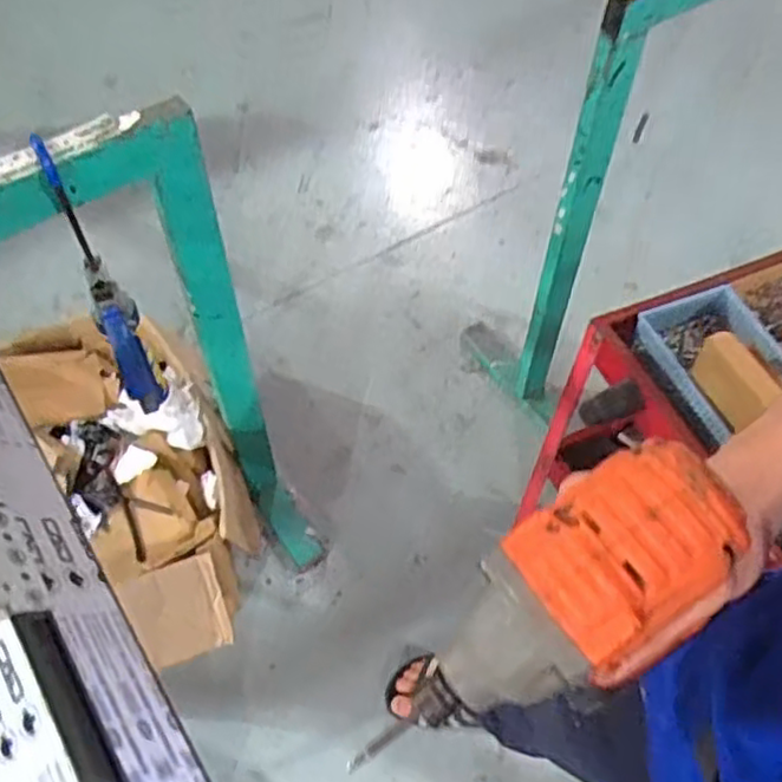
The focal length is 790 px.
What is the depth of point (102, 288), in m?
0.820
